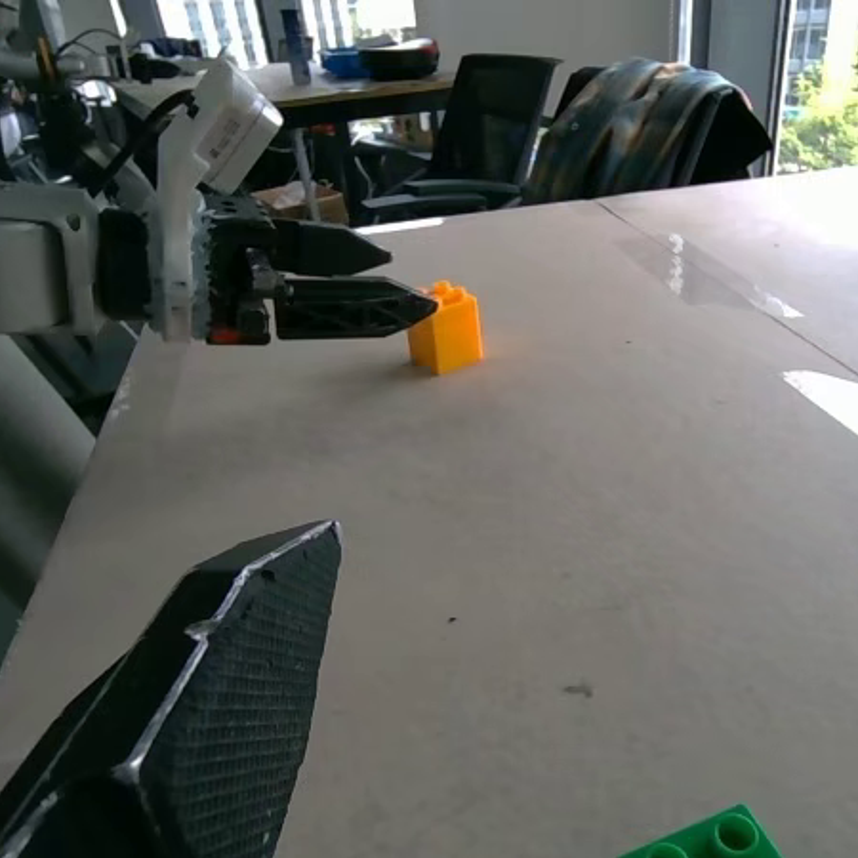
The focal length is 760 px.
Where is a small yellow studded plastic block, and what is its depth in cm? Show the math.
Position in the image: (445, 344)
Endpoints: (437, 283), (449, 370)
Size in pixels = √((449 − 437)² + (370 − 283)²) = 88 px
True size ≈ 5.0 cm
Depth = focal length × true size ÷ size in pixels = 760 × 5.0 ÷ 88 = 43.2 cm
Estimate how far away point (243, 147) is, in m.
0.32
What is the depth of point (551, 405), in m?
0.39
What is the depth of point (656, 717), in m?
0.22
